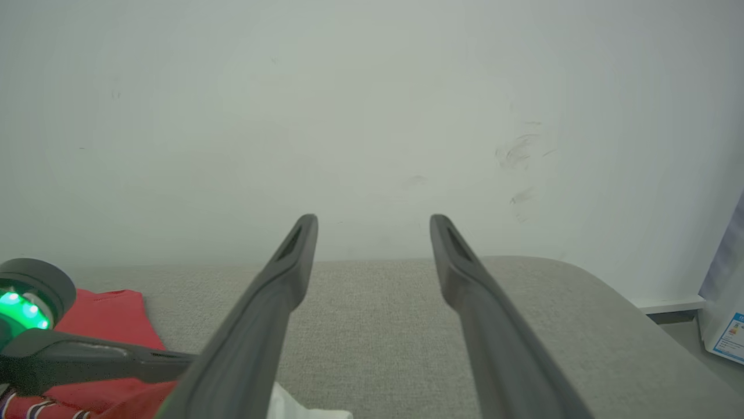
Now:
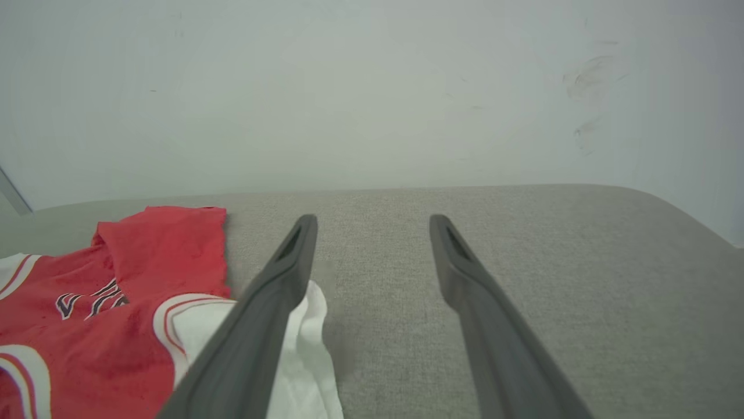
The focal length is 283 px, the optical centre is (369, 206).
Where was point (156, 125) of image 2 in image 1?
[84, 183]
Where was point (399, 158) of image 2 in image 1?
[345, 223]
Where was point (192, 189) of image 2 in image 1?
[119, 251]
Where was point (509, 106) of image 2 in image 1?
[448, 176]
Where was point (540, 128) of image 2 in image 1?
[478, 197]
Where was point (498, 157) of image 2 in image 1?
hidden
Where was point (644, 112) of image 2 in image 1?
[570, 183]
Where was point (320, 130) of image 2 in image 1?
[264, 194]
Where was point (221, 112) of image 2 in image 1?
[157, 173]
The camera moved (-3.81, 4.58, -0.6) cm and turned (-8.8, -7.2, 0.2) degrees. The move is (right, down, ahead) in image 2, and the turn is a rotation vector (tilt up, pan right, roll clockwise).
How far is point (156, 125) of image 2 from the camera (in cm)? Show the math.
Match in image 1: (84, 183)
Lens distortion: too large to triangulate
Estimated depth ≈ 61.5 cm
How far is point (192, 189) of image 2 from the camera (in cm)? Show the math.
Match in image 1: (119, 251)
Lens distortion: too large to triangulate
Estimated depth ≈ 68.9 cm
